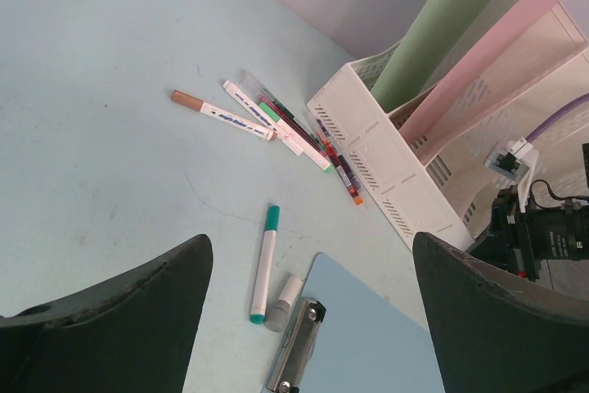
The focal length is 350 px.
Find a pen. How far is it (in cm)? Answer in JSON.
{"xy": [181, 97], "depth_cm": 36.7}
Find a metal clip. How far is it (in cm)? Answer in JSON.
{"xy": [294, 355], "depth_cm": 32.3}
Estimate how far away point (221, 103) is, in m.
0.41
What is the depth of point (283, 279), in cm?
35.7
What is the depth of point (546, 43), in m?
0.51
